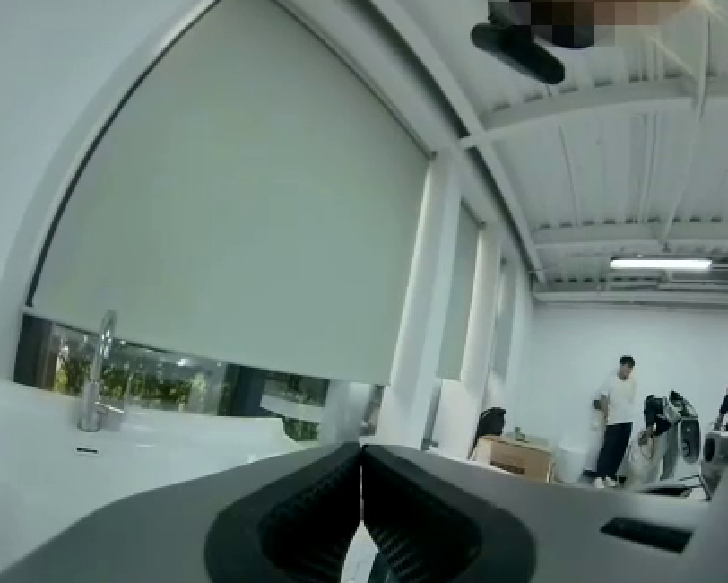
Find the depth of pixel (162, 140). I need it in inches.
26.2 inches
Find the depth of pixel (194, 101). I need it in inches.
28.4 inches
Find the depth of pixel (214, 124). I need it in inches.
30.8 inches
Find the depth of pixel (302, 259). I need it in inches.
41.3 inches
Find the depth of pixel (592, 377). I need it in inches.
117.9 inches
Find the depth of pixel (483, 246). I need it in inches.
97.7 inches
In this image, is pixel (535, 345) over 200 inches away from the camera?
no
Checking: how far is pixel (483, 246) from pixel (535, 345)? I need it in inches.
83.7 inches
